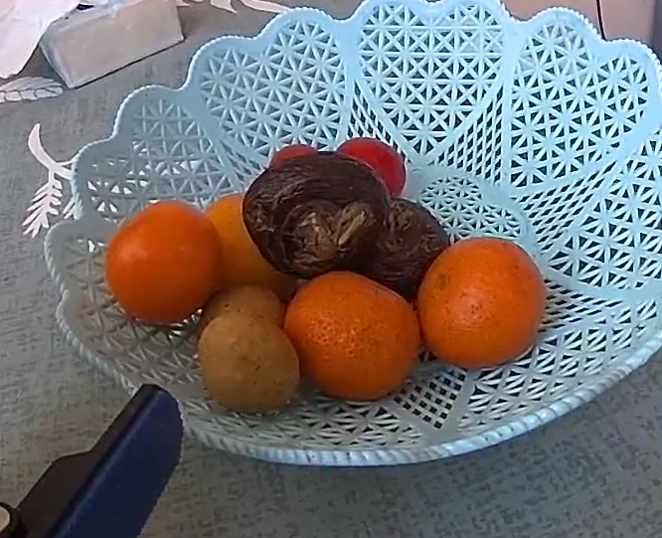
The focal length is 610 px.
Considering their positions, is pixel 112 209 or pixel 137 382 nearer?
pixel 137 382

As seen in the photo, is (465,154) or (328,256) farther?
(465,154)

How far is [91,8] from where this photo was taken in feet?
1.16

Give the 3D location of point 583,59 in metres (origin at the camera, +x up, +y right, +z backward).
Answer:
(0.082, 0.098, -0.214)

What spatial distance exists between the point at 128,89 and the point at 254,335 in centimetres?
25.4

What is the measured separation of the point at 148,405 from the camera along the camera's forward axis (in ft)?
0.34

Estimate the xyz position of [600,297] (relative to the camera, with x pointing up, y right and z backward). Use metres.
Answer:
(-0.010, 0.080, -0.171)

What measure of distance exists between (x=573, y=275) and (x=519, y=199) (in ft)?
0.16

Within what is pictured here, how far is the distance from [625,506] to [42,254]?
244mm

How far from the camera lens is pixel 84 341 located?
148 millimetres

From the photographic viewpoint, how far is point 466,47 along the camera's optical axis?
247 millimetres

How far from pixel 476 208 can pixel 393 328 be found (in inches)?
3.36

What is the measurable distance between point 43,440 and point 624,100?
0.24m

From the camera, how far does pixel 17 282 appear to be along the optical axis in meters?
0.24

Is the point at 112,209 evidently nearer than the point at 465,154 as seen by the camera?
Yes

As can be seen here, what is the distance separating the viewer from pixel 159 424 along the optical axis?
10.5 centimetres

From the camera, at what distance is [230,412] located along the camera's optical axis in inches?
6.04

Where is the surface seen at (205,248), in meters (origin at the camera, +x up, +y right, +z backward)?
(0.005, -0.035, -0.169)

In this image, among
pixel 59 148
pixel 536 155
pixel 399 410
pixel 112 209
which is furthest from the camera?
pixel 59 148

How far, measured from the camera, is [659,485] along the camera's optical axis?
0.456 ft

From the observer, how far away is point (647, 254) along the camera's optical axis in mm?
165

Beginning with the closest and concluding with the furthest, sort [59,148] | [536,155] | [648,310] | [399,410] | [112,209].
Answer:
[648,310], [399,410], [112,209], [536,155], [59,148]

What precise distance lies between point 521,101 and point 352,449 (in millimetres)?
177
